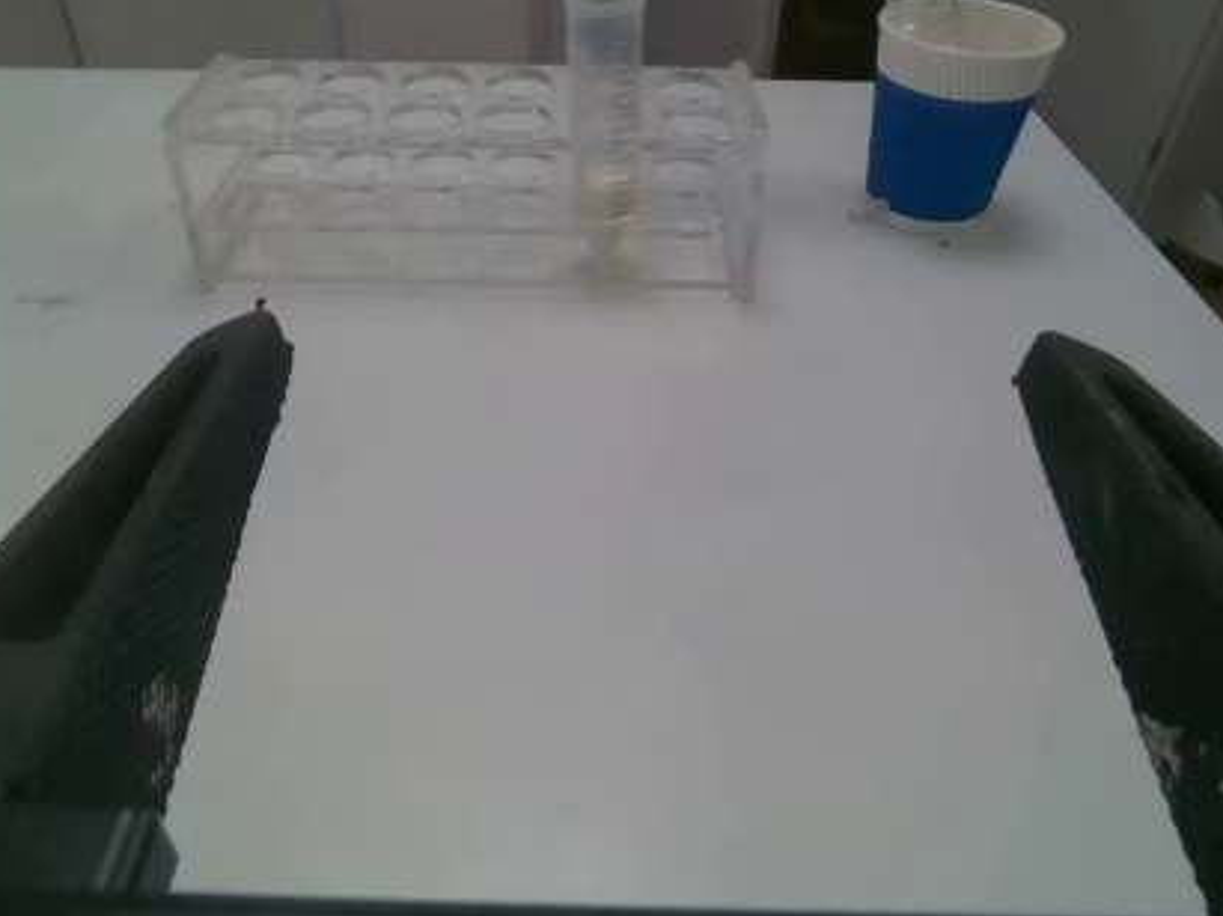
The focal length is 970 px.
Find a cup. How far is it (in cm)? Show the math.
Pixel: (968, 46)
Edge pixels: (876, 106), (1021, 120)
Size in the image = √((1021 - 876)² + (120 - 106)²) = 146 px
Real size ≈ 6.2 cm
Depth = focal length × real size / size in the image = 970 × 6.2 / 146 = 41.2 cm
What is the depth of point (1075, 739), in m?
0.257
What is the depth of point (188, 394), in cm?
10.2
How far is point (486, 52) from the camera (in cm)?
115.3
